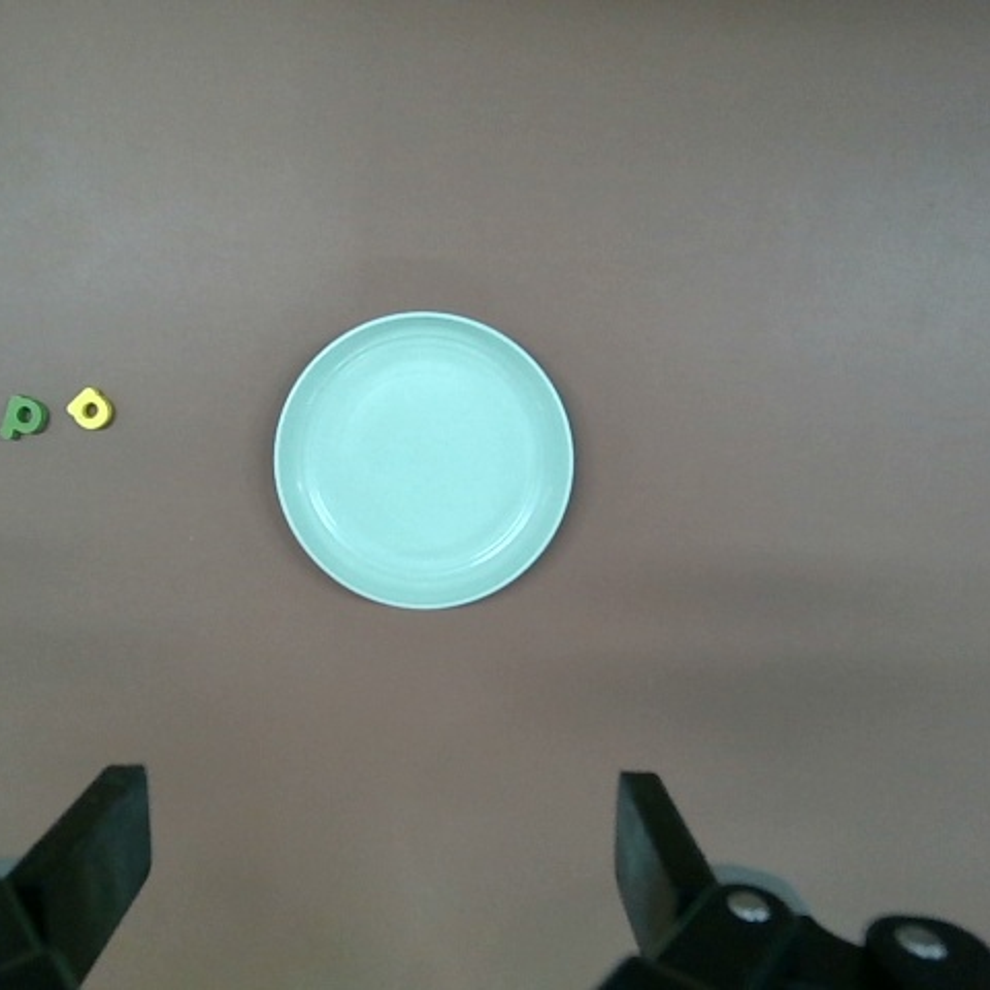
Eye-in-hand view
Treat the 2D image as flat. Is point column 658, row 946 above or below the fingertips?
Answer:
below
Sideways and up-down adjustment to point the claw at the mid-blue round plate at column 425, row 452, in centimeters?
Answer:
right by 0.3 cm, up by 4.6 cm
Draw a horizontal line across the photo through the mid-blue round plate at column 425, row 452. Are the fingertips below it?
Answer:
yes
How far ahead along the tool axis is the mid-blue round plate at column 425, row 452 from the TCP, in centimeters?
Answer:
39.5 cm
